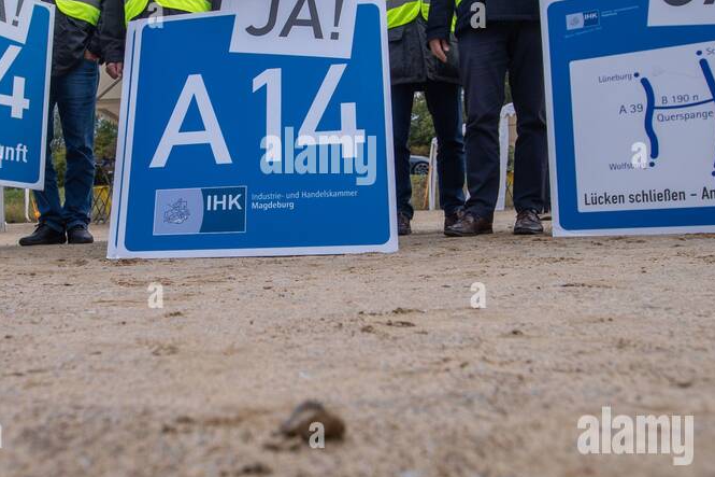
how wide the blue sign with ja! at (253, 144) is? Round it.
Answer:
approx. 0.9 m
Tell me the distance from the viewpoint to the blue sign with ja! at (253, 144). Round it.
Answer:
approx. 2.7 m
